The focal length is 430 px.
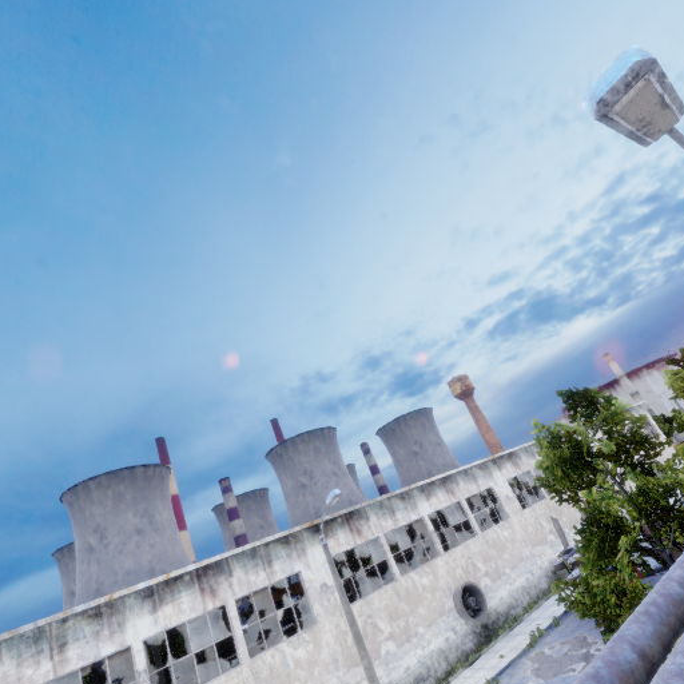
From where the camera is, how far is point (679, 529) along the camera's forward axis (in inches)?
409

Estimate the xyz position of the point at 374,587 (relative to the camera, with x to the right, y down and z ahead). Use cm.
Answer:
(333, 2537, 4273)

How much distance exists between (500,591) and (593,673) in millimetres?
26768

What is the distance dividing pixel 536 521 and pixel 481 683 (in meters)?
15.9

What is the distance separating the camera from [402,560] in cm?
4613

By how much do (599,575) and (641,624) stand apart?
4.58m

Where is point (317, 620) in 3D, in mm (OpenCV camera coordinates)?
(-1266, 14220, 21015)

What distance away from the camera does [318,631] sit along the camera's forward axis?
68.1 feet

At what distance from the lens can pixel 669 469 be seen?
9582mm

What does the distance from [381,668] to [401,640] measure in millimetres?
1881

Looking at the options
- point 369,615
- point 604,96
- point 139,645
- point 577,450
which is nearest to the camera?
point 604,96

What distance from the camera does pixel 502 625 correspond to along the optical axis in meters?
26.3

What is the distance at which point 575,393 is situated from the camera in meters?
10.9

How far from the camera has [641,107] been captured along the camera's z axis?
3.49 meters

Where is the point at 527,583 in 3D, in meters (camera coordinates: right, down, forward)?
(12.98, 17.10, 29.32)

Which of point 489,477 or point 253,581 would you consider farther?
point 489,477

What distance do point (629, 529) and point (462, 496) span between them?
22.6 meters

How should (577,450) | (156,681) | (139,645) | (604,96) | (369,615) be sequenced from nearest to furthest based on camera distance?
(604,96) → (577,450) → (139,645) → (369,615) → (156,681)

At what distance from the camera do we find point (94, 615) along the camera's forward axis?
55.4 feet

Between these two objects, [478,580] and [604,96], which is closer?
[604,96]

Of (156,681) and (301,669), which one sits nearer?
(301,669)

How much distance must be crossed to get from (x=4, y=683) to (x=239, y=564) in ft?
30.5

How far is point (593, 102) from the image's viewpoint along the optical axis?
11.5 ft
